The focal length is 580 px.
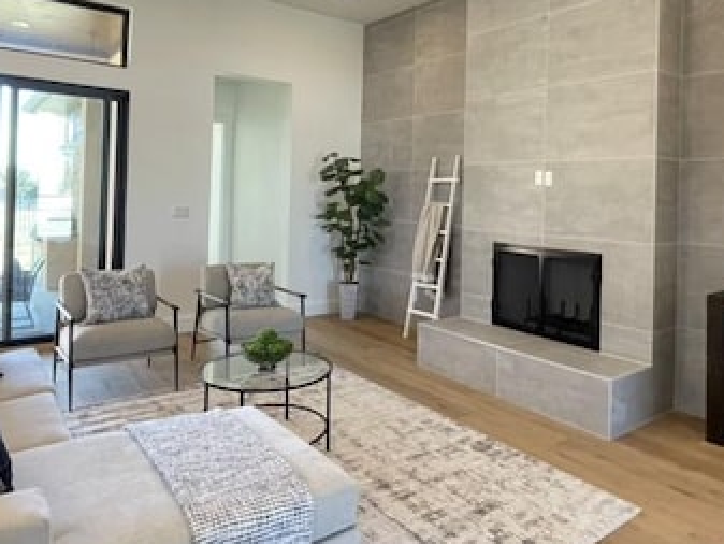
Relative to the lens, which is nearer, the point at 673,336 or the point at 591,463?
the point at 591,463

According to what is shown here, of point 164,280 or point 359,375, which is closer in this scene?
point 359,375

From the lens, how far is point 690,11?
3.56 m

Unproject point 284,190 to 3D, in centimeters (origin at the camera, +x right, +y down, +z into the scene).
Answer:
(-85, -98, 659)

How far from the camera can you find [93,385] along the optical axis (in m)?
4.48

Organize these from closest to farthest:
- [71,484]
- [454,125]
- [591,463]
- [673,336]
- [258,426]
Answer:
[71,484] < [258,426] < [591,463] < [673,336] < [454,125]

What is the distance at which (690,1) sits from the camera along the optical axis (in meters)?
3.54

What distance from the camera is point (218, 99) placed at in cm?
755

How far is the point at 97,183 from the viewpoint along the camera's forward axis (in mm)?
5513

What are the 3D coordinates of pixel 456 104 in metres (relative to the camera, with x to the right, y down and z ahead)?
(0.99, -1.75, 5.67)

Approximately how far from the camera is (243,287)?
4.85 m

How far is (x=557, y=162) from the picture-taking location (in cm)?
422

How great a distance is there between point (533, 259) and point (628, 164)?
1092 millimetres

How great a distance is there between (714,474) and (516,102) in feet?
9.54

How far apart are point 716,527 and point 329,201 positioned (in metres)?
5.04

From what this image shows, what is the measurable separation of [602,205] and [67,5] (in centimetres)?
490

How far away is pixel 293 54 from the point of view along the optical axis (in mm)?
6273

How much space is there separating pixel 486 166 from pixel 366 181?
70.8 inches

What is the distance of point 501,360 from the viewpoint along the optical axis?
4.22m

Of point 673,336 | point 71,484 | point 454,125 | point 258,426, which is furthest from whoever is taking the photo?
point 454,125

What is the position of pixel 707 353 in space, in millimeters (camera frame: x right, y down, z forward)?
(2119, 478, 3433)

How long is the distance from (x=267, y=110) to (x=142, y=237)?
228 cm

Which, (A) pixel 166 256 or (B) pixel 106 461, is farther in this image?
(A) pixel 166 256
